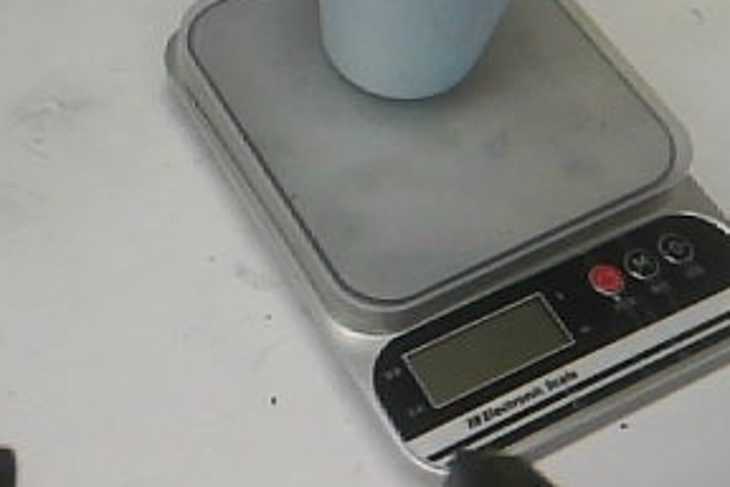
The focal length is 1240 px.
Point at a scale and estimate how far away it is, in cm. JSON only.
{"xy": [513, 257], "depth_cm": 40.8}
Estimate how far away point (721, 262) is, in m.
0.424
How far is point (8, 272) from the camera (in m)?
0.437
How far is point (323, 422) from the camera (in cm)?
41.1
